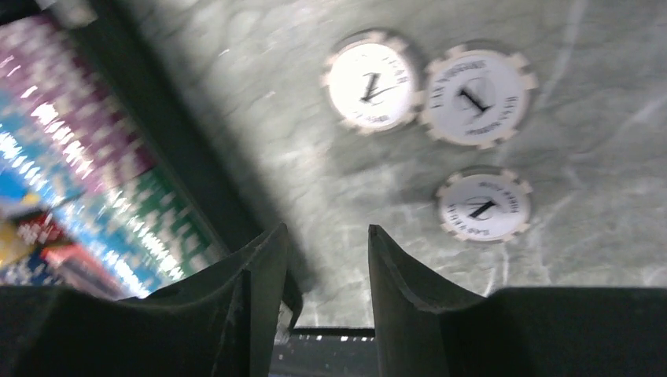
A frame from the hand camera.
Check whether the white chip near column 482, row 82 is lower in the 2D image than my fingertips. no
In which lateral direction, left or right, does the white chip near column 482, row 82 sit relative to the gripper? right
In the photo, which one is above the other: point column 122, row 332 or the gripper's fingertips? the gripper's fingertips
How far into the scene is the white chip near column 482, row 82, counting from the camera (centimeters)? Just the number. 11.8
